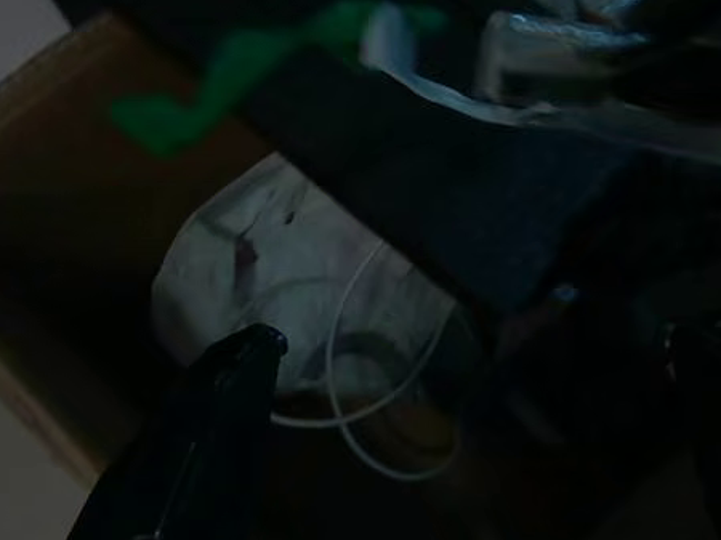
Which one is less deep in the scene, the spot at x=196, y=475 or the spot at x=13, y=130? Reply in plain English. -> That would be the spot at x=196, y=475.
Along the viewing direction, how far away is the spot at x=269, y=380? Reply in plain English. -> That's 11.0 centimeters.
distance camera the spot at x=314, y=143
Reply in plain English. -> Around 29.6 centimeters.
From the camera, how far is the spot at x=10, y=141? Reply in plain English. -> The spot at x=10, y=141 sits about 31.0 centimeters away.
